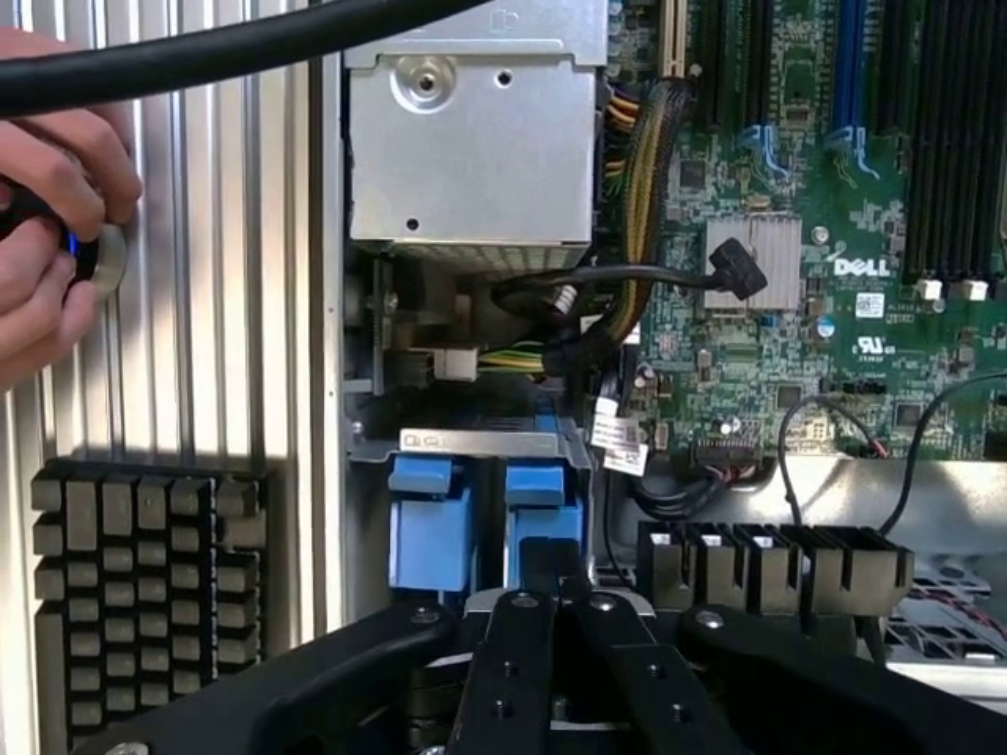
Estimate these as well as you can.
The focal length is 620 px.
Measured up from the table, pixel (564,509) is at 6 in.
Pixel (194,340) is 0 in above the table.
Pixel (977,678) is 4 in above the table.
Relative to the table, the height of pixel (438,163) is 7 in.
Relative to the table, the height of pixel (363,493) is 6 in.
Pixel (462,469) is 6 in above the table.
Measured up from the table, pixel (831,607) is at 4 in.
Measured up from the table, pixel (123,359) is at 0 in.
